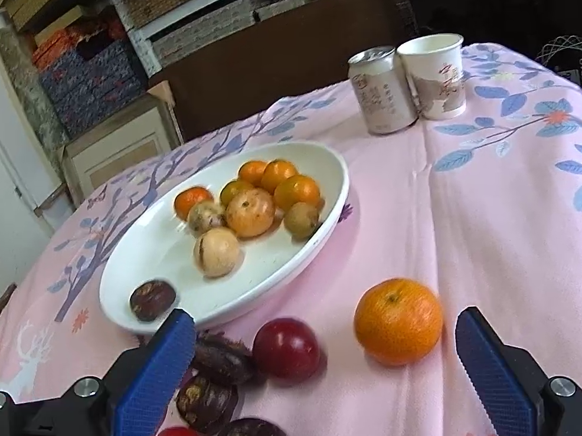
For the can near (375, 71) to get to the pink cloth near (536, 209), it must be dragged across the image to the right.
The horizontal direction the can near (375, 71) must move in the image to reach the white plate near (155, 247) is left.
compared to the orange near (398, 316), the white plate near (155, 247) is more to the left in this shot.
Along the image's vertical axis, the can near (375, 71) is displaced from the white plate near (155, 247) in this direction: up.
